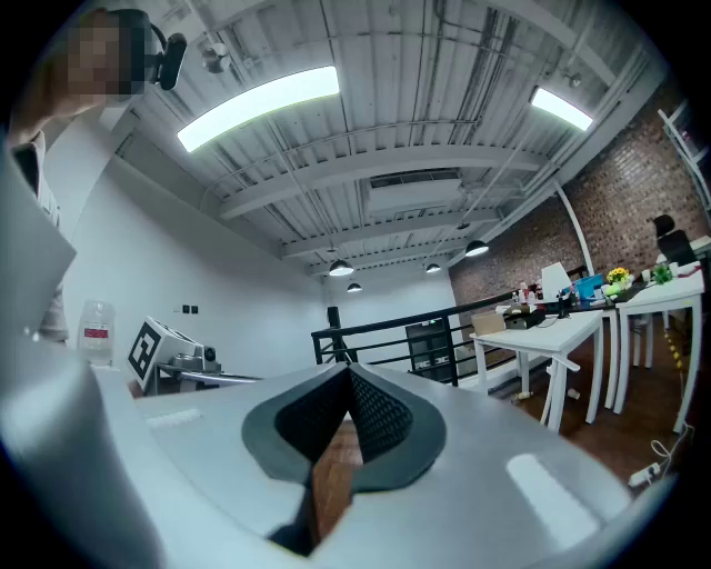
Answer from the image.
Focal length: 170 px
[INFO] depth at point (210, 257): 188 cm.
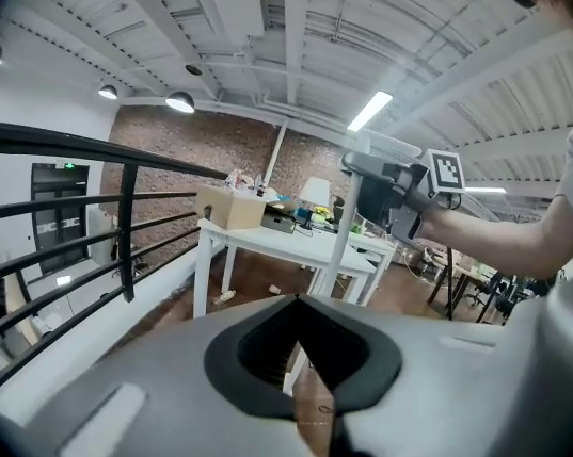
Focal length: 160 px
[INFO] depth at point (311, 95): 261 cm.
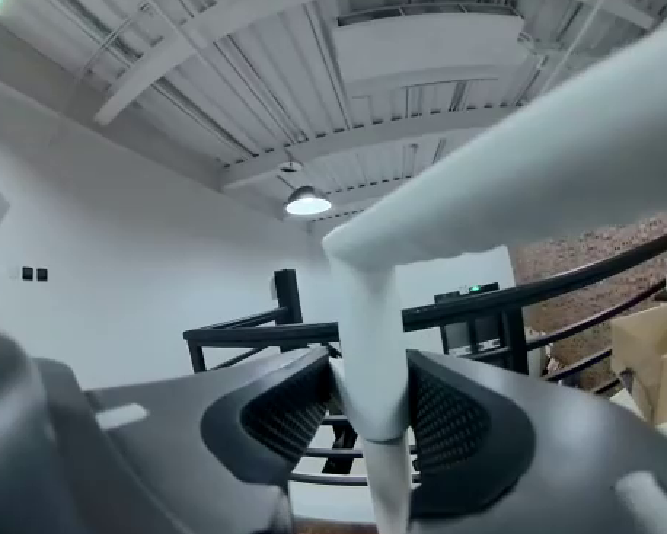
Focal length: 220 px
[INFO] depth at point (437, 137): 227 cm.
